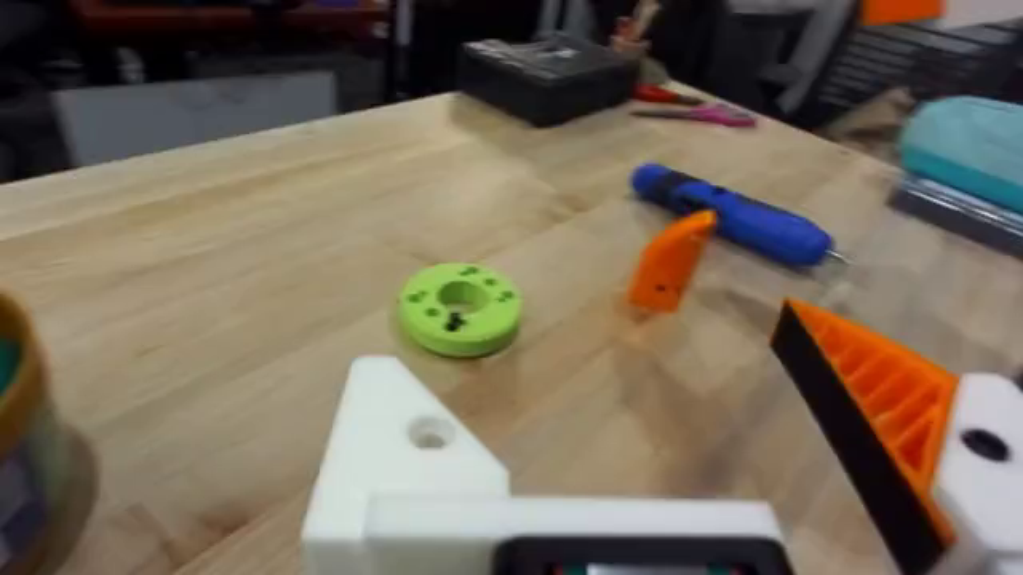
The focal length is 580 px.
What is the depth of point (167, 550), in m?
0.27
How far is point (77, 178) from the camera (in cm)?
50.4
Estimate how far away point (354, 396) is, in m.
0.15
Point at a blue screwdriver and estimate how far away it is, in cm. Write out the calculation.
Position in the image: (776, 232)
Edges: (632, 180), (846, 260)
Apparent size = sqrt((846 - 632)**2 + (260 - 180)**2) = 228 px
Real size ~ 22.8 cm
Depth = focal length * real size / apparent size = 580 * 22.8 / 228 = 58.0 cm
